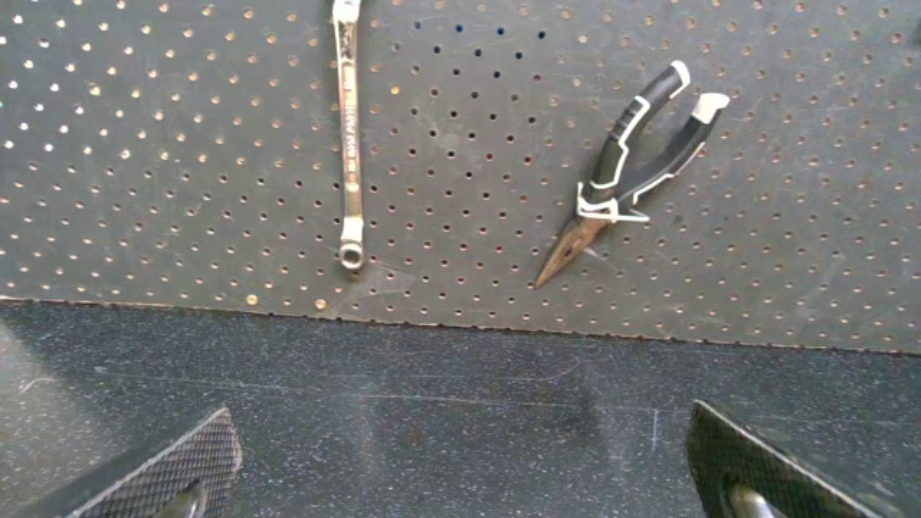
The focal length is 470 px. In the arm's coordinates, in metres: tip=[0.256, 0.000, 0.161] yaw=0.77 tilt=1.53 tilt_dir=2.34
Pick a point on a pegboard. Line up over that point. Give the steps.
Pegboard: pixel (170, 194)
Where the gripper would land: below the picture
Gap right in the picture ≈ -0.207 m
Gap up in the picture ≈ 0.225 m
Picture right, in the arm's axes = (cos(yaw), sin(yaw)) = (cos(0.77), sin(0.77)) = (0.718, 0.696)
Picture up, in the arm's axes = (-sin(yaw), cos(yaw)) = (-0.696, 0.718)
Move = gap right × picture right + gap up × picture up = -0.207 × (0.718, 0.696) + 0.225 × (-0.696, 0.718) = (-0.305, 0.017) m
Target = tip + move = (0.256, 0.000) + (-0.305, 0.017) = (-0.049, 0.017) m
Length of the move = √((-0.305)² + 0.017²) = 0.305 m
Already lined up (within 0.02 m)? 0.305 ≥ 0.02, so no
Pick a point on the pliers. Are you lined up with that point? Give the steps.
Pliers: pixel (622, 182)
Where the gripper would land: below the picture
Gap right in the picture ≈ 0.104 m
Gap up in the picture ≈ 0.245 m
Picture right, in the arm's axes = (cos(yaw), sin(yaw)) = (cos(0.77), sin(0.77)) = (0.718, 0.696)
Picture up, in the arm's axes = (-sin(yaw), cos(yaw)) = (-0.696, 0.718)
Move = gap right × picture right + gap up × picture up = 0.104 × (0.718, 0.696) + 0.245 × (-0.696, 0.718) = (-0.096, 0.248) m
Target = tip + move = (0.256, 0.000) + (-0.096, 0.248) = (0.160, 0.248) m
Length of the move = √((-0.096)² + 0.248²) = 0.266 m
Lined up (within 0.02 m)? 0.266 ≥ 0.02, so no
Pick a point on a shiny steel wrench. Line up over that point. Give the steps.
Shiny steel wrench: pixel (347, 41)
Where the gripper would land: below the picture
Gap right in the picture ≈ -0.084 m
Gap up in the picture ≈ 0.240 m
Picture right, in the arm's axes = (cos(yaw), sin(yaw)) = (cos(0.77), sin(0.77)) = (0.718, 0.696)
Picture up, in the arm's axes = (-sin(yaw), cos(yaw)) = (-0.696, 0.718)
Move = gap right × picture right + gap up × picture up = -0.084 × (0.718, 0.696) + 0.240 × (-0.696, 0.718) = (-0.227, 0.114) m
Target = tip + move = (0.256, 0.000) + (-0.227, 0.114) = (0.029, 0.114) m
Length of the move = √((-0.227)² + 0.114²) = 0.254 m
Already lined up (within 0.02 m)? 0.254 ≥ 0.02, so no
